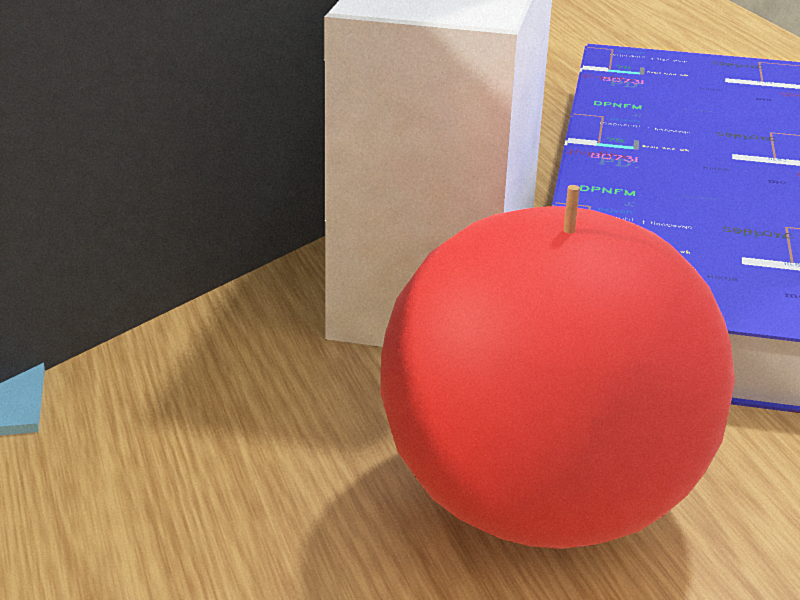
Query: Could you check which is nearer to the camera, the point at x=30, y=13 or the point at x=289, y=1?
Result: The point at x=30, y=13
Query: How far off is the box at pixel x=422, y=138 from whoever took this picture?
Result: 12.9 inches
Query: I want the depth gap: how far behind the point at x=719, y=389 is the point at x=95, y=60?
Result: 2.4 inches
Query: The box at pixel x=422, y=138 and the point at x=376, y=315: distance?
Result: 2.2 inches
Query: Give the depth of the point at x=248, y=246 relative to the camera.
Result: 15.6 inches
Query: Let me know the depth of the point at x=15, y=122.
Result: 12.3 inches
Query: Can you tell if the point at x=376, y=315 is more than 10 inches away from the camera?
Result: Yep
